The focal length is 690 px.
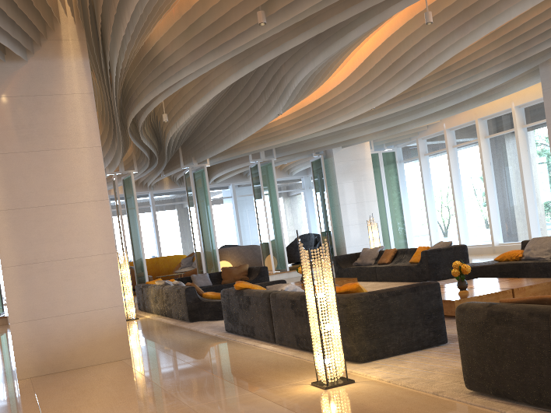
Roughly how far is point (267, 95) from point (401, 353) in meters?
7.55

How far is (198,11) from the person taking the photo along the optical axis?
8.22 m

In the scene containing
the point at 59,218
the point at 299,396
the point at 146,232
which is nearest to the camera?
the point at 299,396

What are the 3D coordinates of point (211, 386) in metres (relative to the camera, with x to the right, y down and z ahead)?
(-0.54, 1.51, 5.74)

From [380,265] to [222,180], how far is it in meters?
12.1

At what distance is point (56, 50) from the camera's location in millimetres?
8079

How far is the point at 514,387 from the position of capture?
3837 mm

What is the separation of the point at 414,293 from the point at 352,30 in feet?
13.2

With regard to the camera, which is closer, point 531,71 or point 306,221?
point 531,71

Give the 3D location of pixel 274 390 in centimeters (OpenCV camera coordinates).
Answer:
(-1, 141, 521)

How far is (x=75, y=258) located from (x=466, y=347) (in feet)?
16.7

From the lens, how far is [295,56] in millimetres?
10210

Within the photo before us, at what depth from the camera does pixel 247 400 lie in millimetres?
5003

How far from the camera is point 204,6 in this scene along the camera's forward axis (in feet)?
26.5

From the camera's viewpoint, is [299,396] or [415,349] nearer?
[299,396]

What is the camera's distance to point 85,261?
7957 mm

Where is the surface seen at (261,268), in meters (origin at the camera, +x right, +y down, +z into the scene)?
(-0.32, 1.38, 15.22)

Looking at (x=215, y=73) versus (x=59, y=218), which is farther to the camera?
(x=215, y=73)

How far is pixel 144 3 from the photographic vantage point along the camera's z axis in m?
6.92

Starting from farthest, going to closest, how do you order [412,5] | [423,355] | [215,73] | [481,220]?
1. [481,220]
2. [215,73]
3. [412,5]
4. [423,355]

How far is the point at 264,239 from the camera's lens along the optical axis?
19.9 meters

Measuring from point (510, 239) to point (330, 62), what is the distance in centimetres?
873

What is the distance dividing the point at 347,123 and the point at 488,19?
7172 mm
